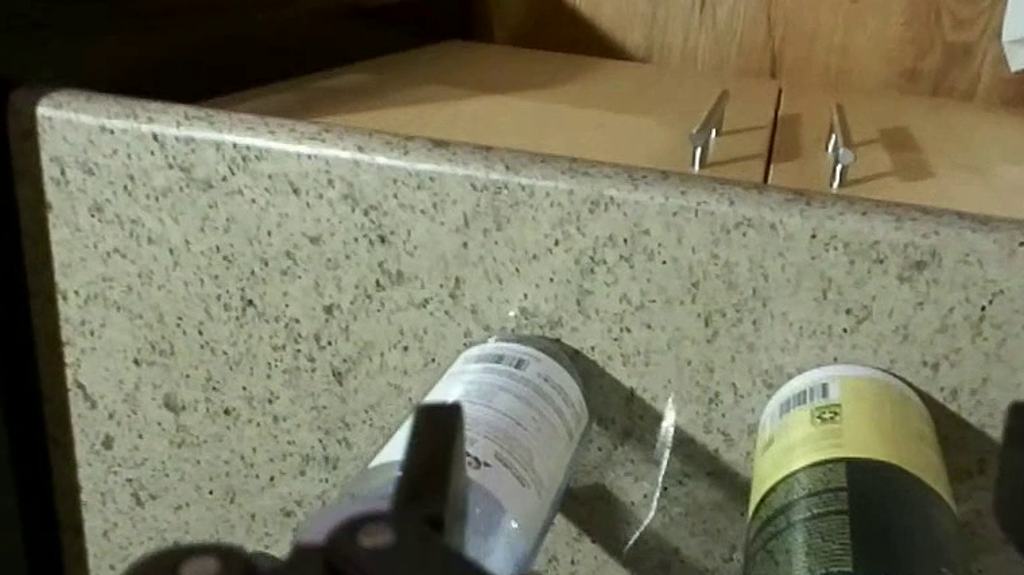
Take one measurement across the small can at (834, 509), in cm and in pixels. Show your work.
Physical size ~ 7.7 cm
Edges: (748, 509), (955, 509)
Apparent size = 955 - 748 = 207 px
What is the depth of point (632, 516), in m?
0.536
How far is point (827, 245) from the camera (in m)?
0.460
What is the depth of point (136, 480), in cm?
60.2
